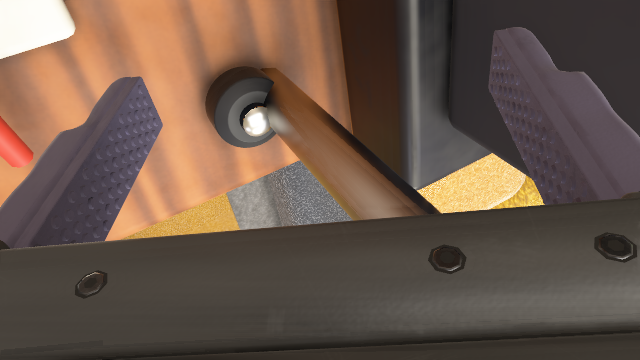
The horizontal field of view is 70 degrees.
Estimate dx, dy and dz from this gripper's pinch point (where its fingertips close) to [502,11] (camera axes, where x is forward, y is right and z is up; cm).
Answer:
(5.4, 8.3, 4.3)

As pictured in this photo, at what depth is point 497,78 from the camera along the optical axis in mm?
135

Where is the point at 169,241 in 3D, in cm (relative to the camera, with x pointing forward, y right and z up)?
(7.0, -2.3, -0.9)

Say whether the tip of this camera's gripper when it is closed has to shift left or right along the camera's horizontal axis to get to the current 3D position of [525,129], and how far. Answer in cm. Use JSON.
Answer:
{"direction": "right", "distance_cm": 5.4}

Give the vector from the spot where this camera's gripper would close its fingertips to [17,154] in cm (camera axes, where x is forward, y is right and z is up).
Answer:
(6.7, -14.1, -2.0)

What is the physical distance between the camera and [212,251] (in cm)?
6.8

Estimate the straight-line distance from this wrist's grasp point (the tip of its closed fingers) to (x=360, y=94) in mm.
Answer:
166

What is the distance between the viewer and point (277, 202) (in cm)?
147.3

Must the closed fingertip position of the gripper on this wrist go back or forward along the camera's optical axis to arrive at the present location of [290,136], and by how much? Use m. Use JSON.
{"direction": "forward", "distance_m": 0.099}

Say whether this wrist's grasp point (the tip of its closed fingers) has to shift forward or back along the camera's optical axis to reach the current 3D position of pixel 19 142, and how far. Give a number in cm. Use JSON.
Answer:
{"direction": "forward", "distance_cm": 6.6}

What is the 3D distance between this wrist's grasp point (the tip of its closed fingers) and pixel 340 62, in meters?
0.180

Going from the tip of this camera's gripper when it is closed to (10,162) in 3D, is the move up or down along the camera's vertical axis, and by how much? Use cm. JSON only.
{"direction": "down", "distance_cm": 2.4}

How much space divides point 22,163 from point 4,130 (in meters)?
0.023

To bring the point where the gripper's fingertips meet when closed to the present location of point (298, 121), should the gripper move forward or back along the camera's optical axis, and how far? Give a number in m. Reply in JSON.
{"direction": "forward", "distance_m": 0.097}

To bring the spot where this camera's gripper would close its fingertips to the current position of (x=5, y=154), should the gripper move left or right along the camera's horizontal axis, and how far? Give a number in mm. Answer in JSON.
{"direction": "left", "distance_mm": 145}

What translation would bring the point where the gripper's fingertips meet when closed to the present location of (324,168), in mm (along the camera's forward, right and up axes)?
(72, 4, -27)

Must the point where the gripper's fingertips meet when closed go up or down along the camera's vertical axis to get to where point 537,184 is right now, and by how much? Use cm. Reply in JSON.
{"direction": "down", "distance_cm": 3.3}

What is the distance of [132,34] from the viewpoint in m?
0.248
